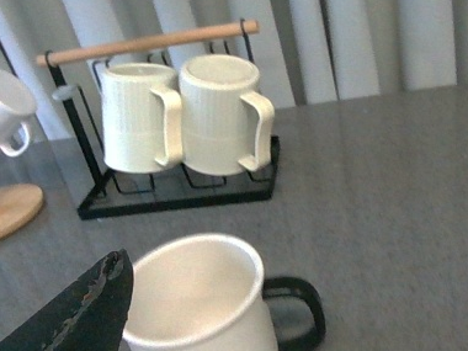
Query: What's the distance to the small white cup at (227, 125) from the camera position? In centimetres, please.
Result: 46.2
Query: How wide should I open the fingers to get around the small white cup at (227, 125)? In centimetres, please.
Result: 8.7
